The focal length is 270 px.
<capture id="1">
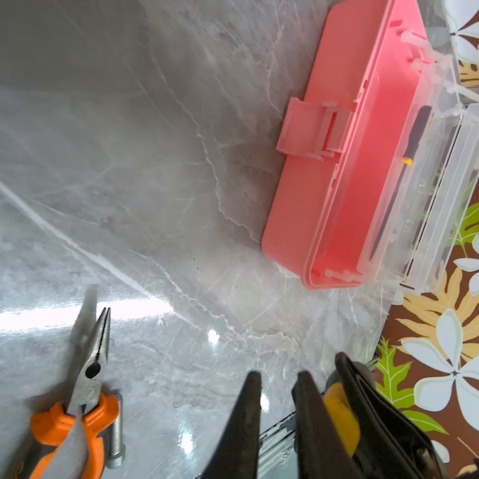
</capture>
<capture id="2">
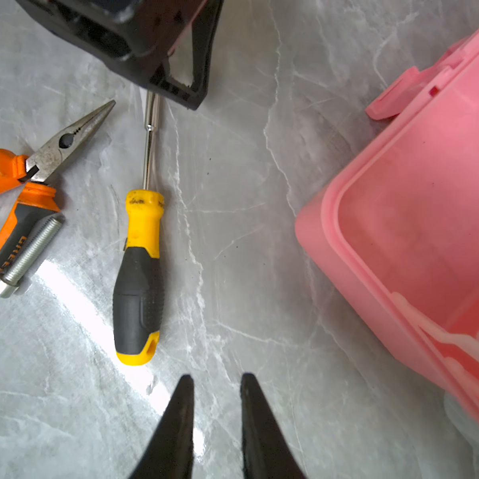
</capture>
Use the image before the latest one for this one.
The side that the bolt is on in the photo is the left.
